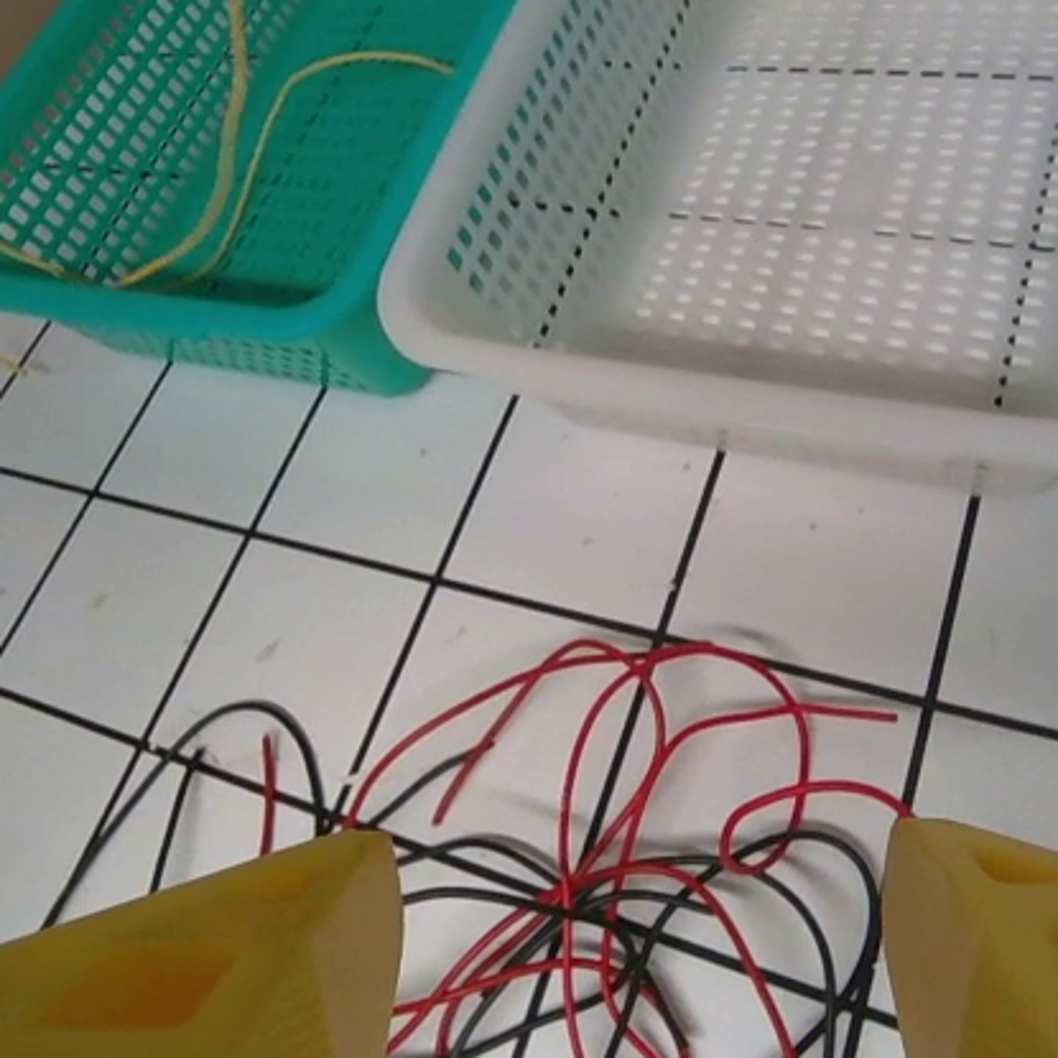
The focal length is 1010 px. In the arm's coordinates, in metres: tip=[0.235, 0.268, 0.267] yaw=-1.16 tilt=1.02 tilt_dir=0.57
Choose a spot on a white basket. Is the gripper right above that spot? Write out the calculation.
White basket: at (845, 174)
Going straight down, the gripper lands at: (850, 1036)
Gap right in the picture ≈ 0.044 m
Gap up in the picture ≈ 0.345 m
Picture right, in the arm's axes = (cos(yaw), sin(yaw)) = (cos(-1.16), sin(-1.16)) = (0.399, -0.917)
Picture up, in the arm's axes = (-sin(yaw), cos(yaw)) = (0.917, 0.399)
Move = gap right · picture right + gap up · picture up = 0.044 · (0.399, -0.917) + 0.345 · (0.917, 0.399) = (0.334, 0.097) m
New position = tip + move = (0.235, 0.268) + (0.334, 0.097) = (0.569, 0.365) m
Length of the move = √(0.334² + 0.097²) = 0.348 m
Lined up (within 0.02 m)? 0.348 ≥ 0.02, so no
